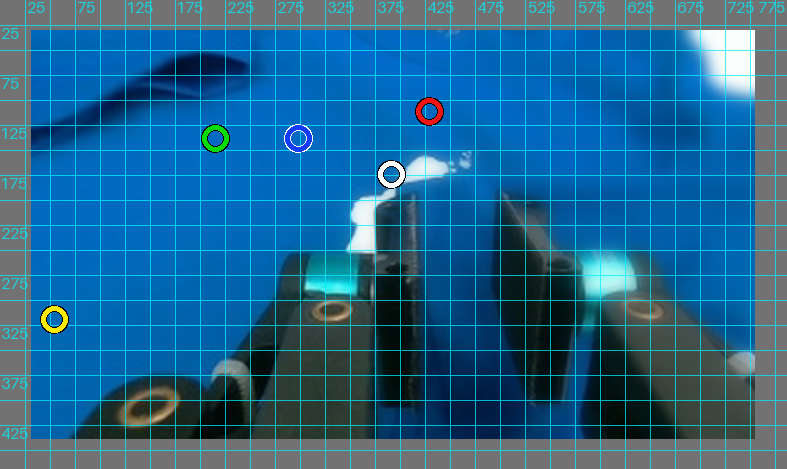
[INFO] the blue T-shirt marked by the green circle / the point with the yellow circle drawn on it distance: 8 cm.
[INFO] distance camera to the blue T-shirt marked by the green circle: 17 cm.
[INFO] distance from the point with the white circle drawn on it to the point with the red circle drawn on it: 3 cm.
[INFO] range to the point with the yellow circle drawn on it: 15 cm.
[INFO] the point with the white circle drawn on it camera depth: 15 cm.
